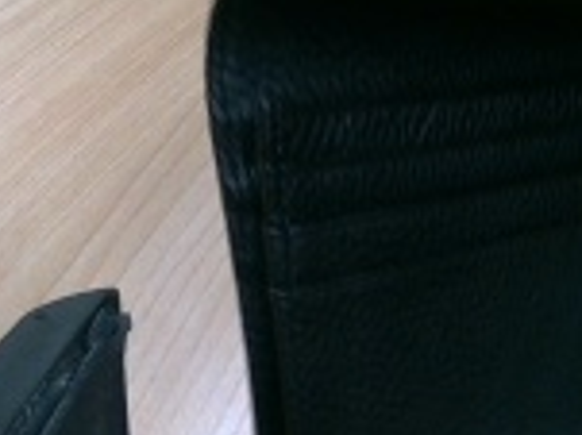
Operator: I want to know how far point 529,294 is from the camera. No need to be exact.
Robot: Somewhere near 16cm.
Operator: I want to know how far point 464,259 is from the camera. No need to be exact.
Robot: Somewhere near 15cm.
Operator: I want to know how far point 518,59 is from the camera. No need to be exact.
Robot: Somewhere near 16cm.
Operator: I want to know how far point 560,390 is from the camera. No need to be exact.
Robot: Somewhere near 17cm.
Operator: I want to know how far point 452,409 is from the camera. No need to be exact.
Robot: Somewhere near 15cm.
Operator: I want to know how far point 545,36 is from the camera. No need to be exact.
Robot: Somewhere near 16cm.
